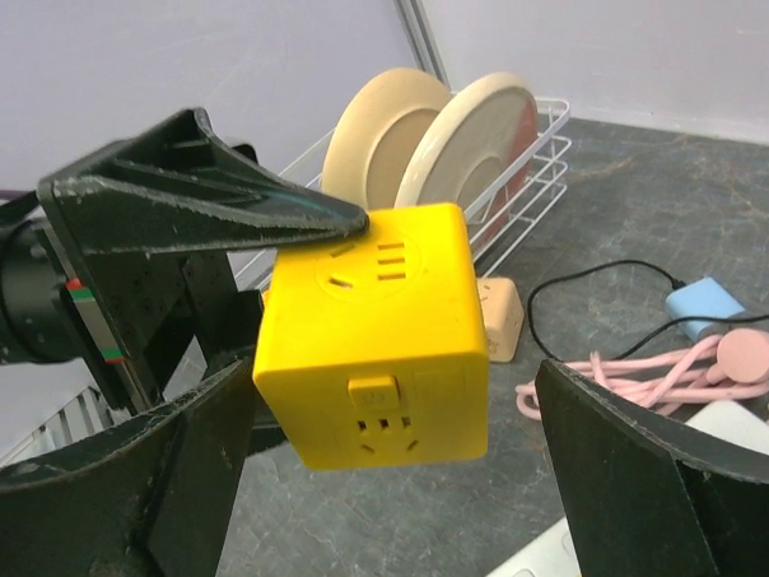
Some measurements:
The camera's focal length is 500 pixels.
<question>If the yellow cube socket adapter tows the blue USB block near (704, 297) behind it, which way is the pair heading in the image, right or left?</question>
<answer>Left.</answer>
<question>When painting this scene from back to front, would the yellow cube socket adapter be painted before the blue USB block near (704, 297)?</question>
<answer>No.</answer>
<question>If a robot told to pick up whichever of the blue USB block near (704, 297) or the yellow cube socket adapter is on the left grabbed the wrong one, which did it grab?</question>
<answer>The blue USB block.</answer>
